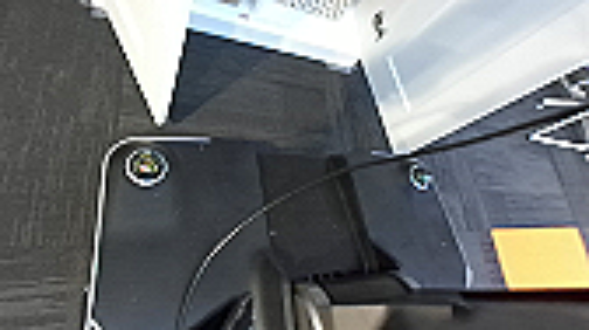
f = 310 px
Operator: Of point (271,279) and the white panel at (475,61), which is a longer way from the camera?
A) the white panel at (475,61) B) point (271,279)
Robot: A)
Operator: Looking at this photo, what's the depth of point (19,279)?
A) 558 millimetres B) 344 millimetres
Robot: A)
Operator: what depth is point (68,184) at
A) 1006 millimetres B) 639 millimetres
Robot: B)
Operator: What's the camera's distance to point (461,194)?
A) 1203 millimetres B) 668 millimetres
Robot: A)
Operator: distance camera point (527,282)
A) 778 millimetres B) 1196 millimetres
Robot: B)
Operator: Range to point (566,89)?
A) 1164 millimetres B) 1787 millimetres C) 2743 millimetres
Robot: B)
